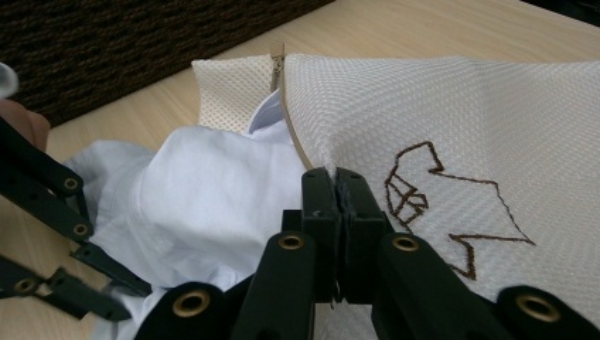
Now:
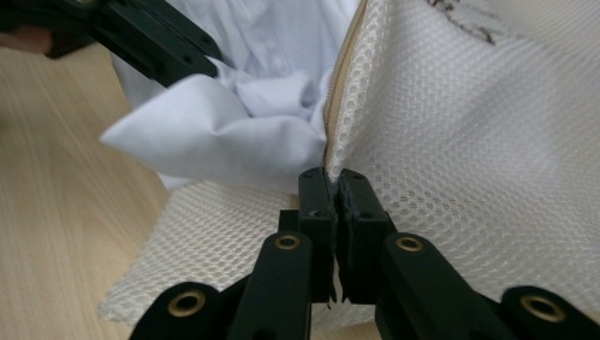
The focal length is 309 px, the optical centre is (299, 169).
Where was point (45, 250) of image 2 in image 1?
out of view
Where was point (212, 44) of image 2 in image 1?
moved
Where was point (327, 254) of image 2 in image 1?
on the gripper
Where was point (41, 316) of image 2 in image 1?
out of view
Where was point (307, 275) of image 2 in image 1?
on the gripper
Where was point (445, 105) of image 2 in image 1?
hidden
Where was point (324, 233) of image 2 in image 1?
on the gripper
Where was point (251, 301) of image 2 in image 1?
on the gripper
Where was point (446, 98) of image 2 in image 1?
hidden
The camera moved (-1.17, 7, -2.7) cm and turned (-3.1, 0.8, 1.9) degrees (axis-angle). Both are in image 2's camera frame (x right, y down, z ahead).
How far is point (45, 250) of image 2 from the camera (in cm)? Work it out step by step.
Match in image 1: out of view, so can't triangulate
Depth by eye: about 18.6 cm
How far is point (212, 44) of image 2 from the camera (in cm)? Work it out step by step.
Match in image 1: it moved, so can't triangulate
Depth by eye: about 10.6 cm
